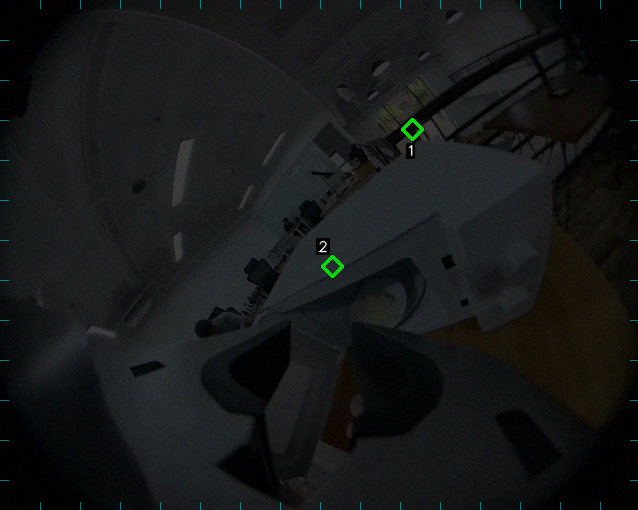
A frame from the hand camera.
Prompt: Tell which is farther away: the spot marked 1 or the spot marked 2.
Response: spot marked 1

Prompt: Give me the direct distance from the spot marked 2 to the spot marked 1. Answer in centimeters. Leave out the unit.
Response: 101.3

